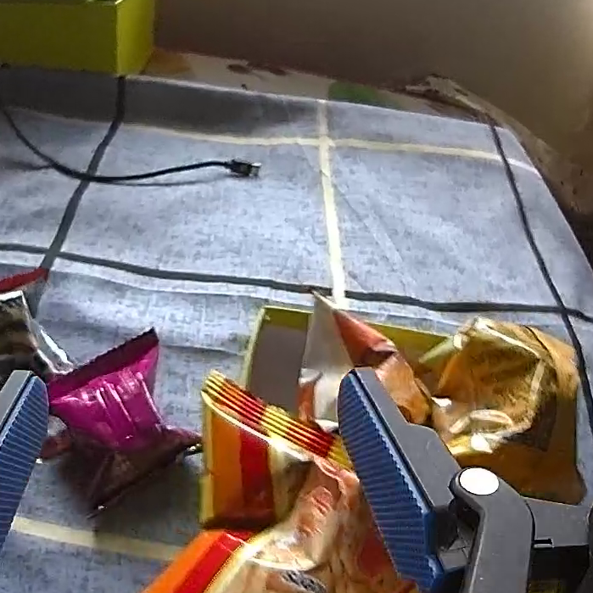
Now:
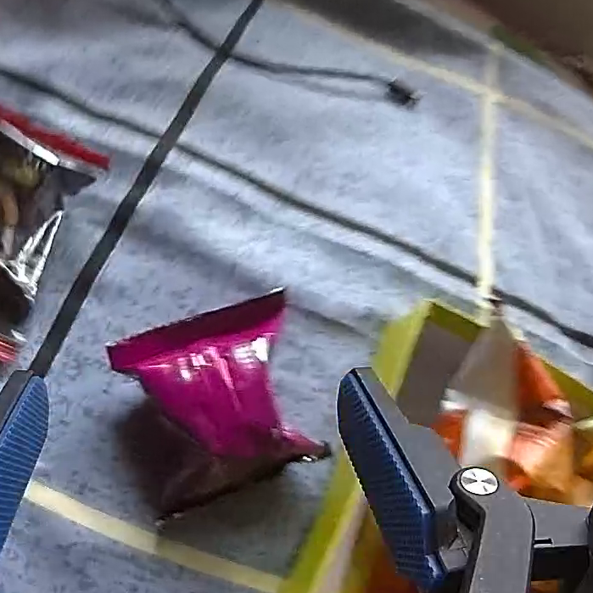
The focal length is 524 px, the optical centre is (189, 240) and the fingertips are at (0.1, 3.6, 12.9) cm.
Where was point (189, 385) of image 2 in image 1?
[90, 407]
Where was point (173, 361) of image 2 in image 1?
[77, 395]
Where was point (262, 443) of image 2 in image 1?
[150, 437]
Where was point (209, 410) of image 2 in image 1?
[106, 419]
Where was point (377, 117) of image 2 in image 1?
[222, 192]
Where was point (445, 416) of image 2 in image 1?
[303, 388]
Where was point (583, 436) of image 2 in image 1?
[427, 366]
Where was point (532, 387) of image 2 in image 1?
[357, 340]
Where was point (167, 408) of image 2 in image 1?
[77, 426]
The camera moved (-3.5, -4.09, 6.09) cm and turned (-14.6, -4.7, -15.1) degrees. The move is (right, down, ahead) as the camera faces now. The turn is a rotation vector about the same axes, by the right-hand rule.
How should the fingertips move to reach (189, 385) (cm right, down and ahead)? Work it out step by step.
Same point in image 1: (90, 407)
Lens distortion: small
With the camera's turn undone = (90, 407) rotated by (14.6, 4.7, 15.1) degrees = (116, 244)
Shift in y = 244 − 385 = -141 px
Pixels from centre = 244 − 240 = 4 px
Depth = (focal length × move down − pixels from centre × move ahead) ÷ shift = (524 × (-4.09) − 4 × 6.09) ÷ (-141) = (-2143.16 − 24.36) ÷ (-141) = -2167.52 ÷ (-141) = 15.4 cm
Right of the camera = (x − centre x) × depth ÷ focal length = (189 − 189) × 15.4 ÷ 524 = 0.0 cm
Down from the camera = (y − centre y) × depth ÷ focal length = (385 − 240) × 15.4 ÷ 524 = 4.3 cm
From the fingertips = (right, down, depth) − fingertips = (0.0, 4.3, 15.4) − (0.1, 3.6, 12.9) = (-0.1, 0.7, 2.5) cm
Between the fingers? no
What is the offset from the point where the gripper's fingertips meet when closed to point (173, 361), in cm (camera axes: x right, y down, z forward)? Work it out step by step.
Same point in image 1: (77, 395)
Lens distortion: small
With the camera's turn undone = (77, 395) rotated by (14.6, 4.7, 15.1) degrees = (107, 230)
Shift in y = 230 − 361 = -131 px
Pixels from centre = 230 − 240 = -10 px
Depth = (focal length × move down − pixels from centre × move ahead) ÷ shift = (524 × (-4.09) − (-10) × 6.09) ÷ (-131) = (-2143.16 − (-60.9)) ÷ (-131) = -2082.26 ÷ (-131) = 15.9 cm
Right of the camera = (x − centre x) × depth ÷ focal length = (173 − 189) × 15.9 ÷ 524 = -0.5 cm
Down from the camera = (y − centre y) × depth ÷ focal length = (361 − 240) × 15.9 ÷ 524 = 3.7 cm
From the fingertips = (right, down, depth) − fingertips = (-0.5, 3.7, 15.9) − (0.1, 3.6, 12.9) = (-0.6, 0.1, 3.0) cm
Between the fingers? no
